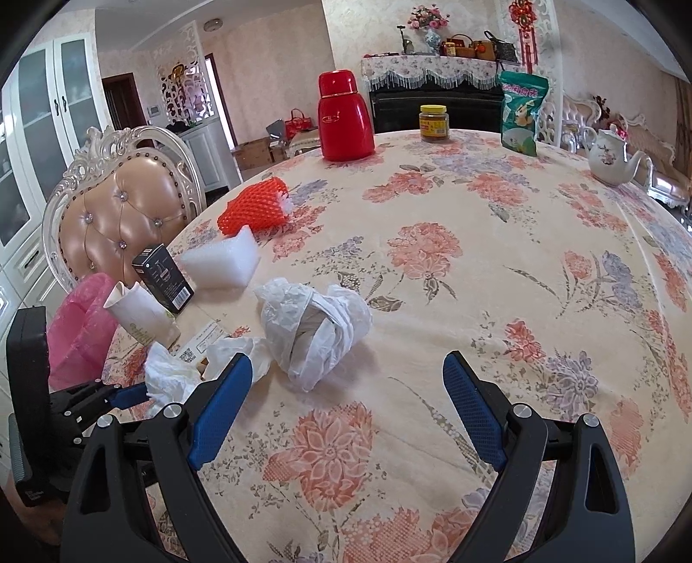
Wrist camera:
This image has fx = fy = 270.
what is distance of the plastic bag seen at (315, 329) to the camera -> 7.1in
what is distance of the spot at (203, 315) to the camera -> 11.1in
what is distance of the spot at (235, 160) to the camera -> 137.5in
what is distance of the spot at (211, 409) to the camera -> 2.9in
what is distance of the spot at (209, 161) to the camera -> 104.2in
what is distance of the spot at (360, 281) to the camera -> 11.1in
